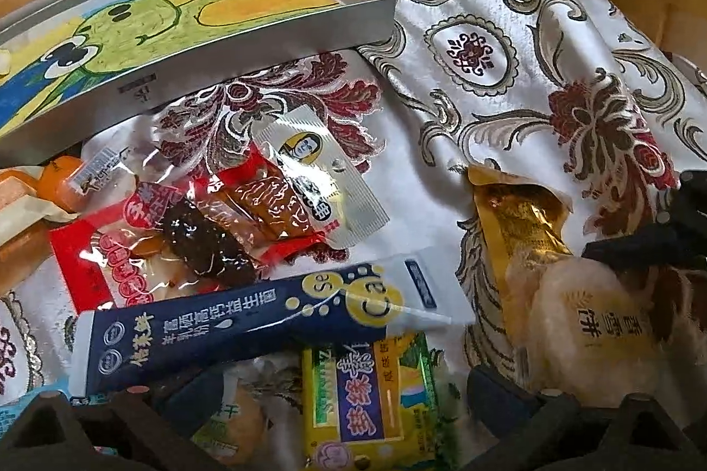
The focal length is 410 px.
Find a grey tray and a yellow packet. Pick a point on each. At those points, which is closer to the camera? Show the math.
Grey tray: at (363, 12), depth ≈ 23.2 cm
Yellow packet: at (369, 397), depth ≈ 14.7 cm
Compare the depths: 14.7 < 23.2
Closer: yellow packet
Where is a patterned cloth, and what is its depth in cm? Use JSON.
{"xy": [508, 64], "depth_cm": 23.9}
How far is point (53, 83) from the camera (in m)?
0.242
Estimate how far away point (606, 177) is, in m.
0.185
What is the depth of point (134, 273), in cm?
17.5
